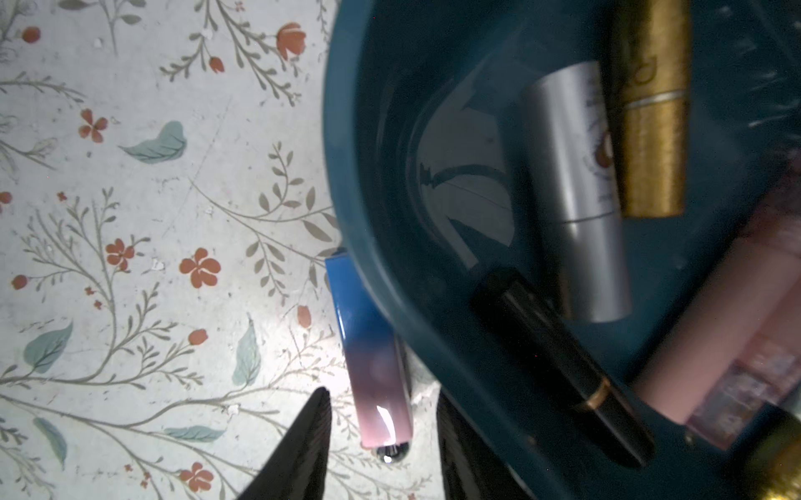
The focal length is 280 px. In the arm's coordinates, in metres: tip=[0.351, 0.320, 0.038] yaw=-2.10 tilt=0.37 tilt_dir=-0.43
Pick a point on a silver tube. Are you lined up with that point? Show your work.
Silver tube: at (576, 194)
Where the gripper would land: (391, 391)
Offset right in the image ≈ 0.056 m
Offset up in the image ≈ 0.066 m
Image right, in the arm's axes = (cos(yaw), sin(yaw)) = (cos(-2.10), sin(-2.10)) = (-0.505, -0.863)
Image up, in the arm's axes = (-sin(yaw), cos(yaw)) = (0.863, -0.505)
Move = offset right × image right + offset up × image up = 0.056 × (-0.505, -0.863) + 0.066 × (0.863, -0.505) = (0.029, -0.082) m
Target = tip + move = (0.351, 0.320) + (0.029, -0.082) = (0.380, 0.238) m
Length of the move = √(0.029² + (-0.082)²) = 0.087 m
Lined up (within 0.02 m)? 0.087 ≥ 0.02, so no
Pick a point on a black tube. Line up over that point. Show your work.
Black tube: at (555, 359)
Where the gripper would land: (391, 391)
Offset right in the image ≈ 0.055 m
Offset up in the image ≈ 0.015 m
Image right, in the arm's axes = (cos(yaw), sin(yaw)) = (cos(-2.10), sin(-2.10)) = (-0.505, -0.863)
Image up, in the arm's axes = (-sin(yaw), cos(yaw)) = (0.863, -0.505)
Move = offset right × image right + offset up × image up = 0.055 × (-0.505, -0.863) + 0.015 × (0.863, -0.505) = (-0.015, -0.055) m
Target = tip + move = (0.351, 0.320) + (-0.015, -0.055) = (0.336, 0.265) m
Length of the move = √((-0.015)² + (-0.055)²) = 0.057 m
Lined up to begin with (within 0.02 m)? 0.057 ≥ 0.02, so no
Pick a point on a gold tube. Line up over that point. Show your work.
Gold tube: at (650, 130)
Where the gripper would land: (391, 391)
Offset right in the image ≈ 0.081 m
Offset up in the image ≈ 0.086 m
Image right, in the arm's axes = (cos(yaw), sin(yaw)) = (cos(-2.10), sin(-2.10)) = (-0.505, -0.863)
Image up, in the arm's axes = (-sin(yaw), cos(yaw)) = (0.863, -0.505)
Move = offset right × image right + offset up × image up = 0.081 × (-0.505, -0.863) + 0.086 × (0.863, -0.505) = (0.033, -0.113) m
Target = tip + move = (0.351, 0.320) + (0.033, -0.113) = (0.384, 0.207) m
Length of the move = √(0.033² + (-0.113)²) = 0.118 m
Lined up to begin with (within 0.02 m)? 0.118 ≥ 0.02, so no
